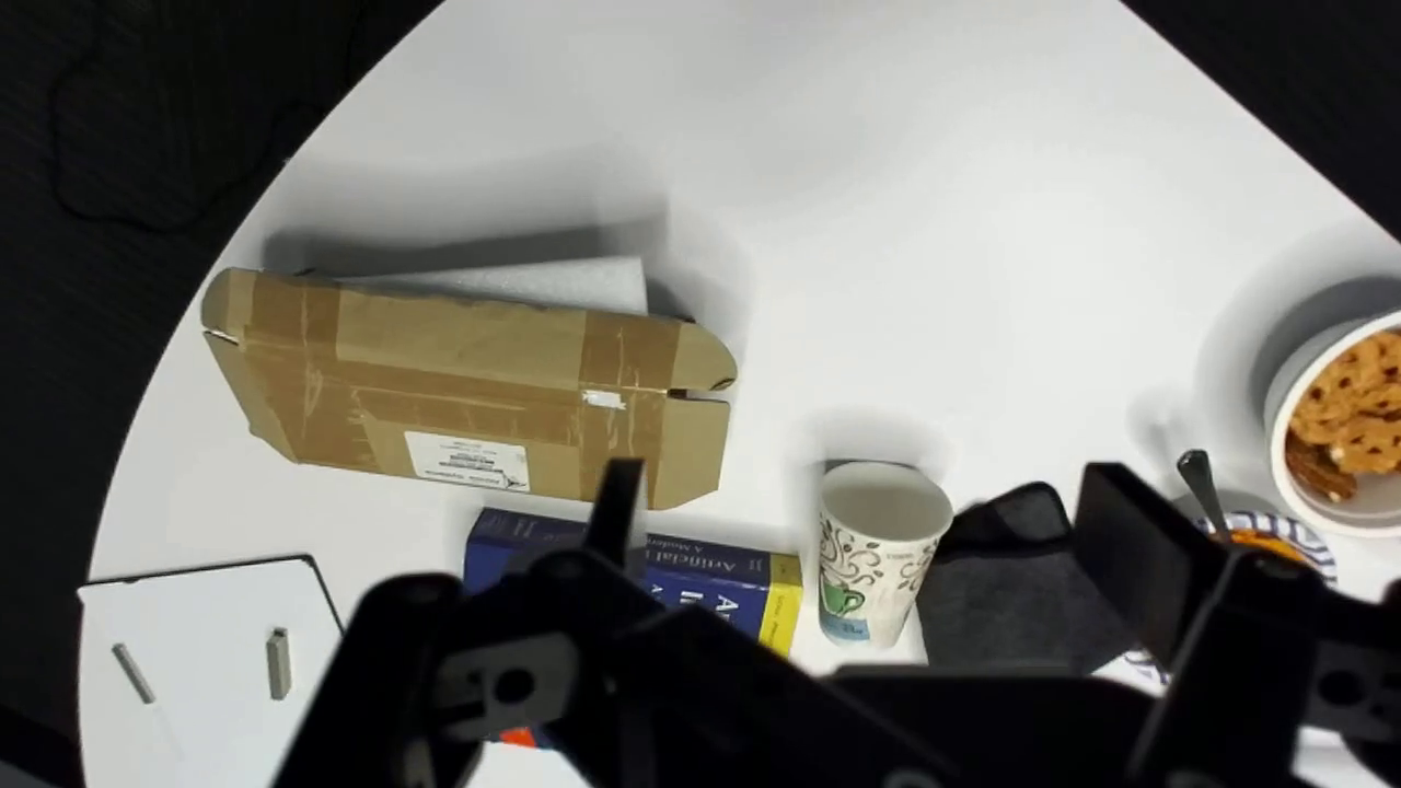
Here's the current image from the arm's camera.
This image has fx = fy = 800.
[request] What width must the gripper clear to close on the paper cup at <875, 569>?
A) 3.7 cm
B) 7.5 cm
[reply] B
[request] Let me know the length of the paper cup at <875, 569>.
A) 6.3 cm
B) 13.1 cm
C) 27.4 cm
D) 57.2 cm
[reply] B
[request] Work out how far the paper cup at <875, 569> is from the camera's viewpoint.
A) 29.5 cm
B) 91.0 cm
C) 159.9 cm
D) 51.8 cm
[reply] D
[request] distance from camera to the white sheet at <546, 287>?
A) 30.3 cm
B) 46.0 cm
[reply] B
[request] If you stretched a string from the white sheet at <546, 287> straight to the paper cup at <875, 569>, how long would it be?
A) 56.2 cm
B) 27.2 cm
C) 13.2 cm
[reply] B
